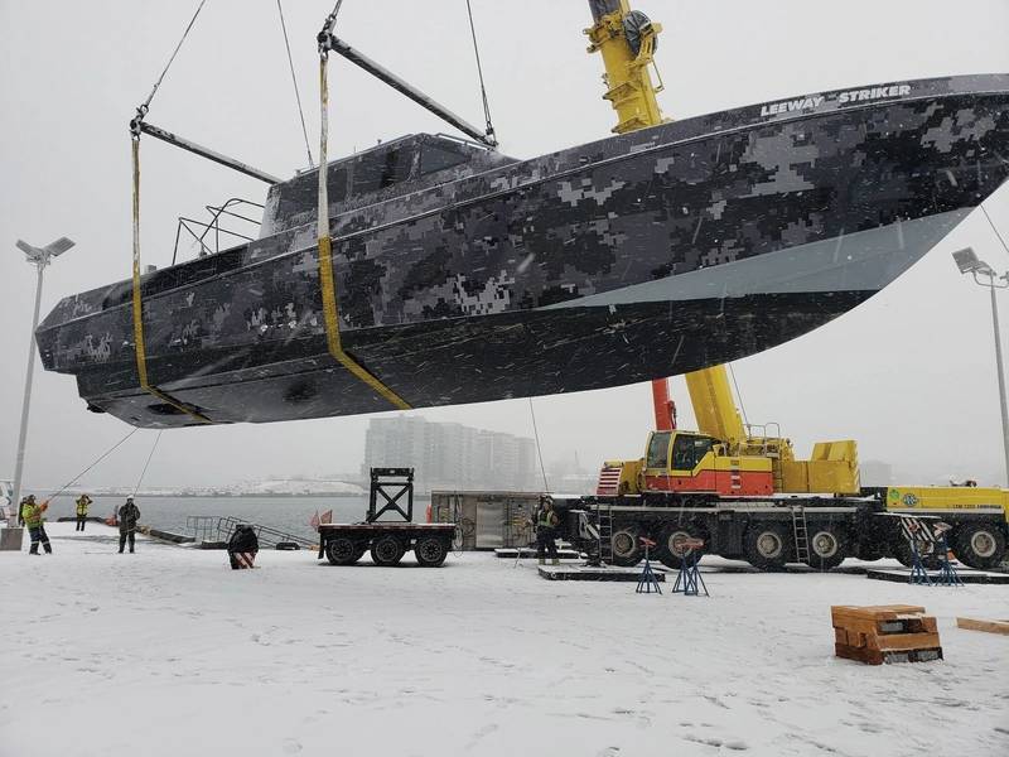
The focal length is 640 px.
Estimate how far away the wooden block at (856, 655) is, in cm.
490.4
